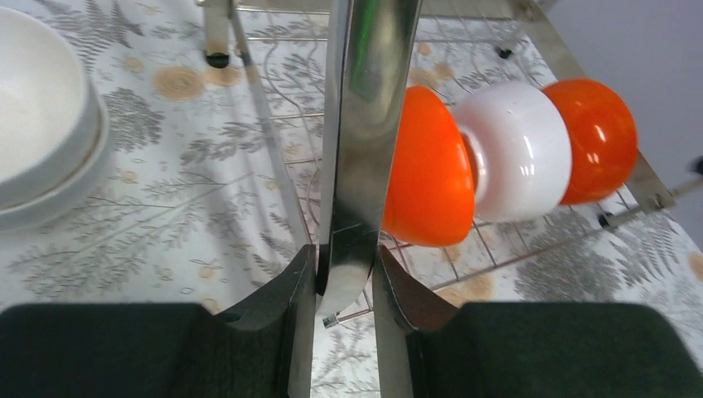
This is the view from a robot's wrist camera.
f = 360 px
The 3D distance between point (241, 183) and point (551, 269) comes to 12.3 inches.
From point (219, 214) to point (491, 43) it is 17.2 inches.
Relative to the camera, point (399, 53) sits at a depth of 3.3 inches.
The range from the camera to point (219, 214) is 11.0 inches.
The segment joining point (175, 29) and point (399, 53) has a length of 13.6 inches.
